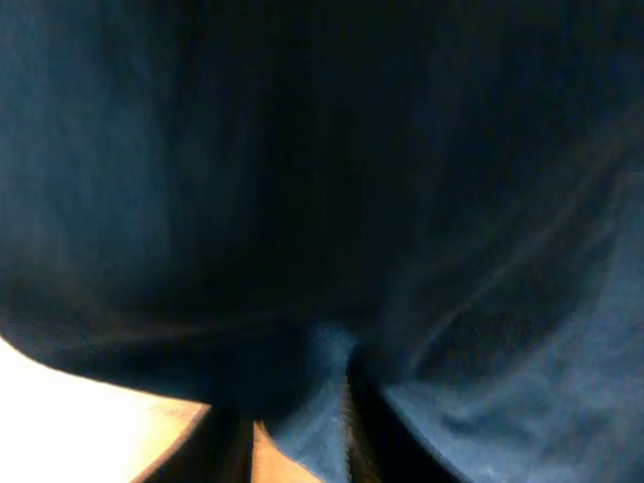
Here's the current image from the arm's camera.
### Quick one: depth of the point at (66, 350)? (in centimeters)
The point at (66, 350) sits about 8.2 centimeters away.

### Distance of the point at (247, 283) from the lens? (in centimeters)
8.7 centimeters.

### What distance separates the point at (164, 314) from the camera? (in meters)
I'd say 0.084 meters.

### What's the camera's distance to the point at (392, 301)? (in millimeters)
99 millimeters or so.

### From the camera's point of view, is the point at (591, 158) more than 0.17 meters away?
no

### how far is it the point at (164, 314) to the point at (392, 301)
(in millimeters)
About 49 millimeters, straight-line.

